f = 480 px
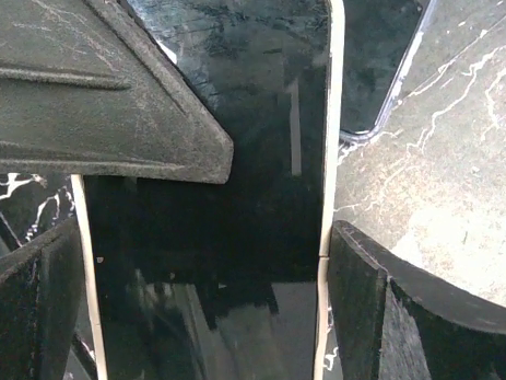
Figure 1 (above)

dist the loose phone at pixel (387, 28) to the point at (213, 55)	17.4 centimetres
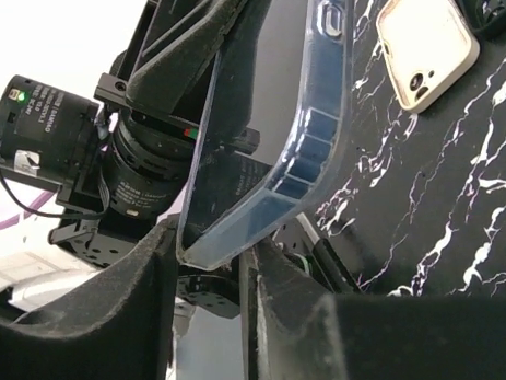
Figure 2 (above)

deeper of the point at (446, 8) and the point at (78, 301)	the point at (446, 8)
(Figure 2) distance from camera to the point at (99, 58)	63.6 centimetres
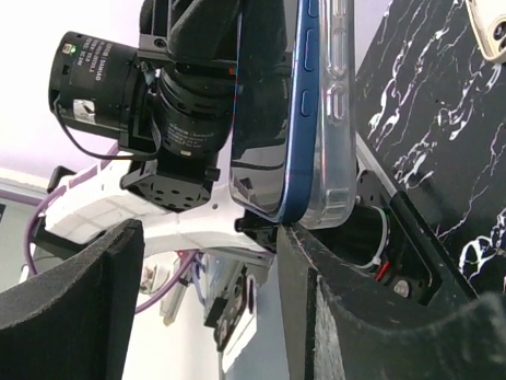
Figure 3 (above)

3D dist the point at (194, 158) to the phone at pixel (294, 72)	21.3 centimetres
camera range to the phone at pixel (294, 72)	12.7 centimetres
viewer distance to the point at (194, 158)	33.3 centimetres
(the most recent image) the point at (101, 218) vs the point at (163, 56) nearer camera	the point at (163, 56)
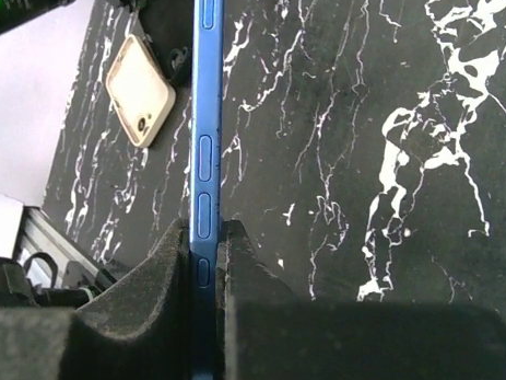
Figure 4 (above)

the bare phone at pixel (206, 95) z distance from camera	11.6 centimetres
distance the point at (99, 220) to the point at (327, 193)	33.8 centimetres
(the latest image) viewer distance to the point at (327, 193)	31.6 centimetres
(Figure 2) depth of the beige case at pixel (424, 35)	41.3 centimetres
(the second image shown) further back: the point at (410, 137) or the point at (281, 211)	the point at (410, 137)
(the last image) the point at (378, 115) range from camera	29.6 centimetres
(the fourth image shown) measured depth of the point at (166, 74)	48.9 centimetres
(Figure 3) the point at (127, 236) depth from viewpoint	12.5 centimetres
